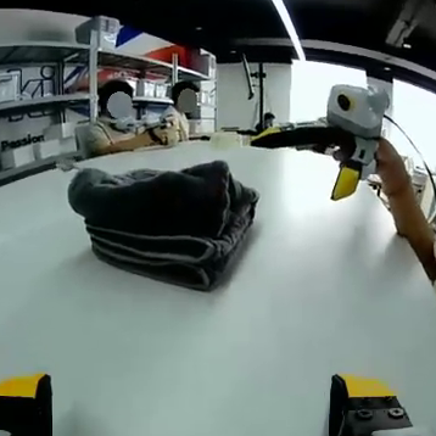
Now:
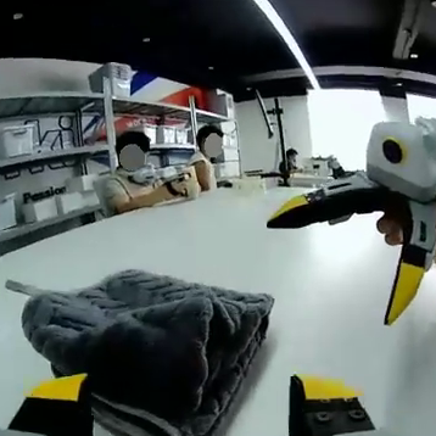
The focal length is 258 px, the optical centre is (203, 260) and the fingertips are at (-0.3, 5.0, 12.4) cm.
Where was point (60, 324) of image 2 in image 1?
[109, 183]
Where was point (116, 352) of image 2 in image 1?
[160, 194]
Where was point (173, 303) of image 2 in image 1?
[201, 164]
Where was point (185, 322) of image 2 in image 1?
[214, 172]
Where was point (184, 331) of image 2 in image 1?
[214, 177]
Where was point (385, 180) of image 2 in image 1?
[338, 122]
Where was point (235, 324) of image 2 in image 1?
[238, 192]
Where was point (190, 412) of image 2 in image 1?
[216, 232]
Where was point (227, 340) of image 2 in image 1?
[233, 199]
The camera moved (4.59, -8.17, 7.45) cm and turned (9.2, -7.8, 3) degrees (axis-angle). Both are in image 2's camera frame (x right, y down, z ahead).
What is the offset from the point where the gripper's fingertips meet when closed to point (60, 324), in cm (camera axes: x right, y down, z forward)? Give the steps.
In image 1: (109, 183)
Lens distortion: too large to triangulate
Estimated depth ≈ 17.4 cm
Right of the camera ≈ -11.1 cm
Down from the camera ≈ 4.9 cm
Offset = (right, down, depth) - fingertips = (-11.1, 4.9, 17.4) - (-0.3, 5.0, 12.4) = (-10.8, -0.1, 5.0) cm
Would closing now pinch that exact spot? no
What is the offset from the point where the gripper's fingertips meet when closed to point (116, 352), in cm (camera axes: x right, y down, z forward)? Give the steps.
In image 1: (160, 194)
Lens distortion: too large to triangulate
Estimated depth ≈ 14.4 cm
Right of the camera ≈ -5.3 cm
Down from the camera ≈ 5.6 cm
Offset = (right, down, depth) - fingertips = (-5.3, 5.6, 14.4) - (-0.3, 5.0, 12.4) = (-5.0, 0.6, 2.0) cm
Would closing now pinch that exact spot? no
